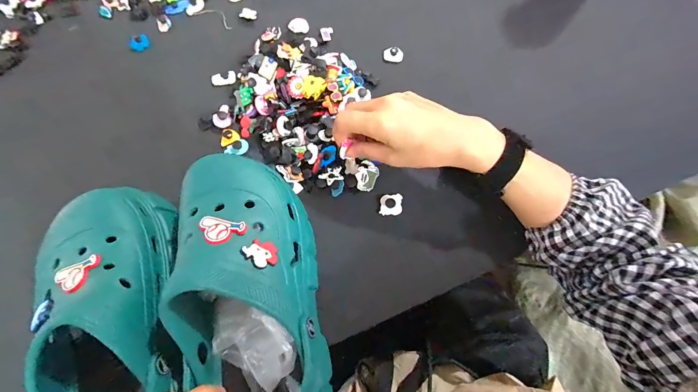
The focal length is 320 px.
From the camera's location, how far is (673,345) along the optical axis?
0.225 meters

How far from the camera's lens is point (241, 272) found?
23.7cm

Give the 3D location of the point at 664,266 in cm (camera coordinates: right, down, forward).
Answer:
(26.0, 5.9, 26.0)

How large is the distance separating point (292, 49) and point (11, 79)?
0.386m

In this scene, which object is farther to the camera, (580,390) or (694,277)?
(580,390)

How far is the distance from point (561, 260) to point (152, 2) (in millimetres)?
634

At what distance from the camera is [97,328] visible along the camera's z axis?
21.4 cm

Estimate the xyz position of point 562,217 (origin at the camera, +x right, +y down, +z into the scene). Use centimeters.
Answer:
(20.4, 2.0, 30.0)

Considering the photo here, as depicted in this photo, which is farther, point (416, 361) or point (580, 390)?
point (580, 390)

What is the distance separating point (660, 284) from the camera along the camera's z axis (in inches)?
9.98

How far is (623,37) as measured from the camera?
56.9 cm

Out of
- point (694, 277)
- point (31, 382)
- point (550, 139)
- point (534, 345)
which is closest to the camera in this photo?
point (31, 382)

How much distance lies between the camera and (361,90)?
0.393m

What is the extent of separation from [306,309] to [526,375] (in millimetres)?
324

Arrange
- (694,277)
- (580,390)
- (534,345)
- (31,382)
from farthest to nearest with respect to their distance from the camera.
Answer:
(580,390) > (534,345) > (694,277) > (31,382)

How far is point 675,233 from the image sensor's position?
70.2cm

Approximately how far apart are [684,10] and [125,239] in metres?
0.785

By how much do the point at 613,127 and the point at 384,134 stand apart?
2.286ft

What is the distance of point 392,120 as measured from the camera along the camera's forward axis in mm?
284

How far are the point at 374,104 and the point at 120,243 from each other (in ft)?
0.828

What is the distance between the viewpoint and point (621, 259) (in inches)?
11.42

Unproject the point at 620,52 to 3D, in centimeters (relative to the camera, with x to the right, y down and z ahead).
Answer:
(50.9, -26.9, 59.1)
